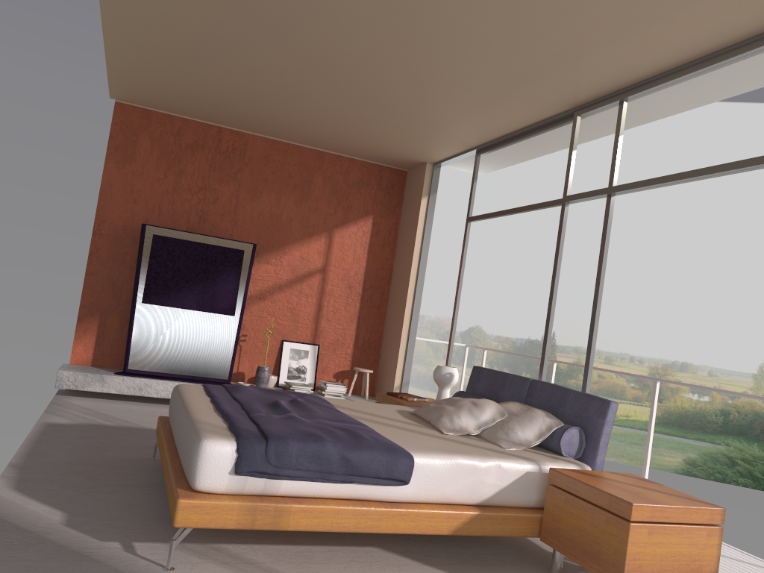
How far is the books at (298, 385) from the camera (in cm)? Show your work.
Edges: (284, 383), (313, 386)
Physical span ≈ 33.7 cm
Span in pixels = √((313 - 284)² + (386 - 383)²) = 29 px
Focal length ≈ 660 px
Distance from the camera = focal length × physical span / span in pixels = 660 × 33.7 / 29 = 767.0 cm
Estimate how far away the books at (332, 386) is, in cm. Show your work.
Edges: (317, 385), (347, 388)
Physical span ≈ 34.1 cm
Span in pixels = √((347 - 317)² + (388 - 385)²) = 30 px
Distance from the camera = focal length × physical span / span in pixels = 660 × 34.1 / 30 = 750.2 cm
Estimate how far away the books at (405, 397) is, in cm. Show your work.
Edges: (387, 392), (427, 401)
Physical span ≈ 36.5 cm
Span in pixels = √((427 - 387)² + (401 - 392)²) = 41 px
Distance from the camera = focal length × physical span / span in pixels = 660 × 36.5 / 41 = 587.6 cm
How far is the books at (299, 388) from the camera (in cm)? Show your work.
Edges: (282, 385), (313, 391)
Physical span ≈ 36.3 cm
Span in pixels = √((313 - 282)² + (391 - 385)²) = 32 px
Distance from the camera = focal length × physical span / span in pixels = 660 × 36.3 / 32 = 748.7 cm
